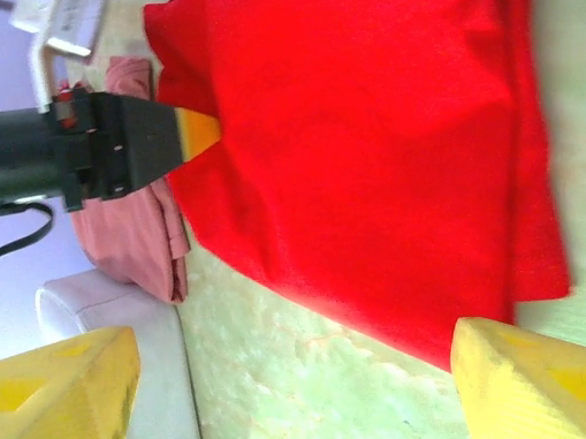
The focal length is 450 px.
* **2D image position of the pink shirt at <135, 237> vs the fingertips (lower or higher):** higher
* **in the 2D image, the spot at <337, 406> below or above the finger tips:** below
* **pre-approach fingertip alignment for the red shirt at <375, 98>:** 0.038 m right; 0.016 m up
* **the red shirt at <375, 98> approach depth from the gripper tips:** 0.127 m
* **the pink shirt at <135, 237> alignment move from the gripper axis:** 0.164 m left; 0.197 m down
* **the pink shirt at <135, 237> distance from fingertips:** 0.422 m
